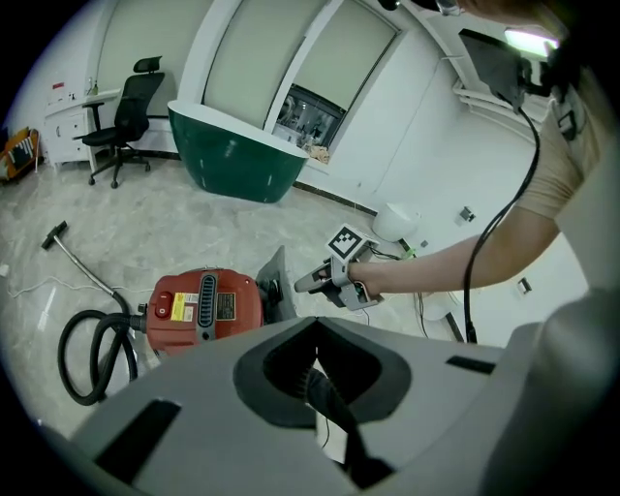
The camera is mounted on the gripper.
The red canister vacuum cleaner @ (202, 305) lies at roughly 219 millimetres from the camera.
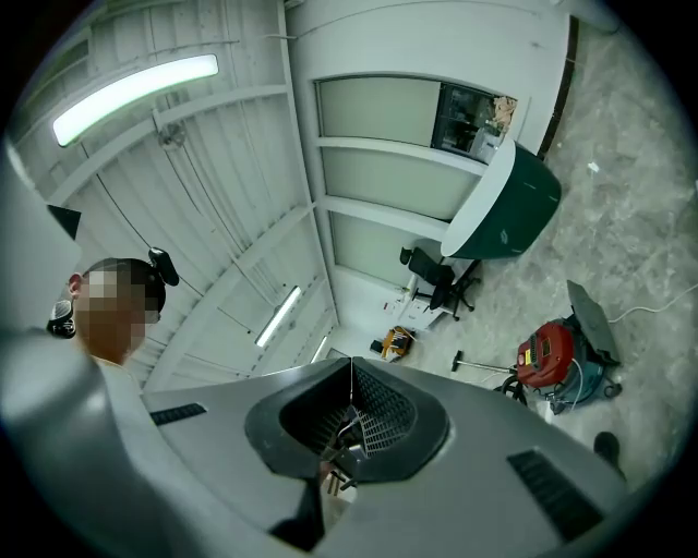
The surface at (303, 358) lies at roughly 4741 millimetres from the camera.
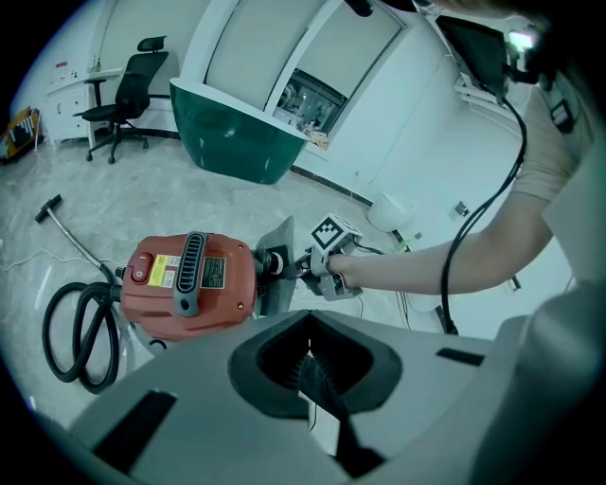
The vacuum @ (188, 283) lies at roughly 166 millimetres from the camera.
